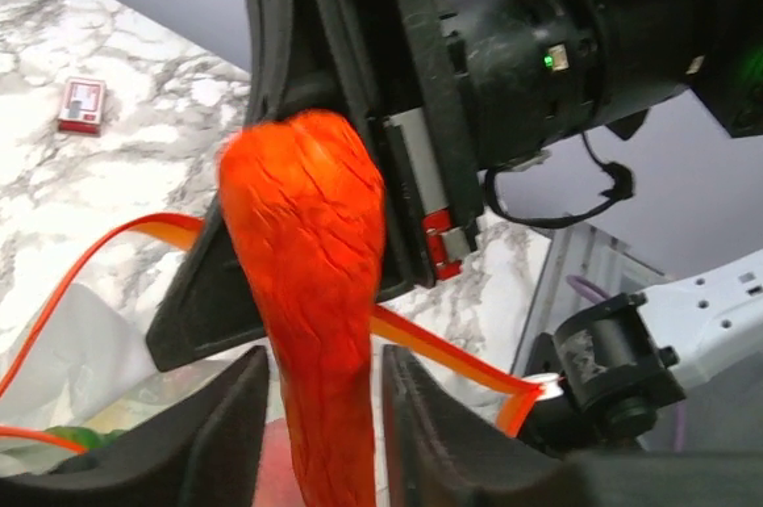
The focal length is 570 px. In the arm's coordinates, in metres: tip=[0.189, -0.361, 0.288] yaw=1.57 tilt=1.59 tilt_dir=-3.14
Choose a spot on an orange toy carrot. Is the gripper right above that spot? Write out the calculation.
Orange toy carrot: pixel (299, 174)
Spot straight below the gripper: (324, 357)
Gap right in the image ≈ -0.018 m
Gap up in the image ≈ 0.015 m
Image right, in the arm's axes = (cos(yaw), sin(yaw)) = (cos(1.57), sin(1.57)) = (0.001, 1.000)
Image up, in the arm's axes = (-sin(yaw), cos(yaw)) = (-1.000, 0.001)
Move = gap right × image right + gap up × image up = -0.018 × (0.001, 1.000) + 0.015 × (-1.000, 0.001) = (-0.015, -0.018) m
Goal = tip + move = (0.189, -0.361) + (-0.015, -0.018) = (0.174, -0.379) m
Length of the move = √((-0.015)² + (-0.018)²) = 0.023 m
Lined up (within 0.02 m)? 0.023 ≥ 0.02, so no
